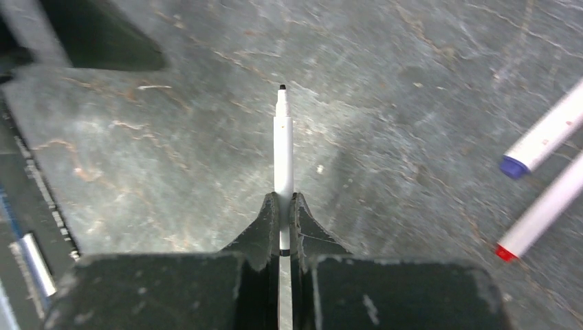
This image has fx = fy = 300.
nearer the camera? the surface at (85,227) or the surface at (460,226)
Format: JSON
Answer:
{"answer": "surface at (460,226)"}
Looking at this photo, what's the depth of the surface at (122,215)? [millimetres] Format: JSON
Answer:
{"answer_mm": 253}
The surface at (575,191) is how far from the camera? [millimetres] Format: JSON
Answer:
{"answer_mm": 135}
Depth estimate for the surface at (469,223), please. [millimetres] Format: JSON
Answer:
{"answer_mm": 157}
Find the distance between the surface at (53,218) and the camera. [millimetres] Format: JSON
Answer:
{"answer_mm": 287}
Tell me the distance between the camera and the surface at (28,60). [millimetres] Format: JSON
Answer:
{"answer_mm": 183}
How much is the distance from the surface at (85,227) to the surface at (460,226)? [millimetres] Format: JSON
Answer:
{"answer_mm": 302}
